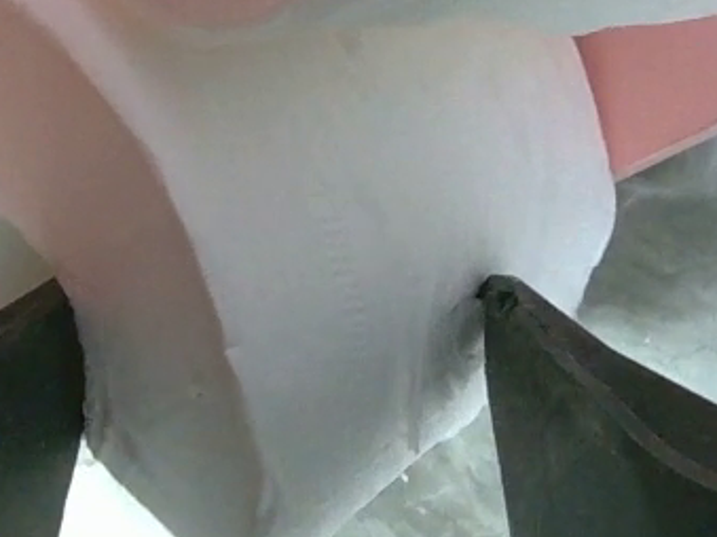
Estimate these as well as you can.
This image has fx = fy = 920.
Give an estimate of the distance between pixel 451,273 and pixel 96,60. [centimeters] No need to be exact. ~6 cm
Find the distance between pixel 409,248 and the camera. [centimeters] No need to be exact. ~13 cm
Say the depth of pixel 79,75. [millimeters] ~101 mm
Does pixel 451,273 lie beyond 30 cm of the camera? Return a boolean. false
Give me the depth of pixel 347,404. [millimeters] ~122 mm
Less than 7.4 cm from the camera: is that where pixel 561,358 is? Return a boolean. false
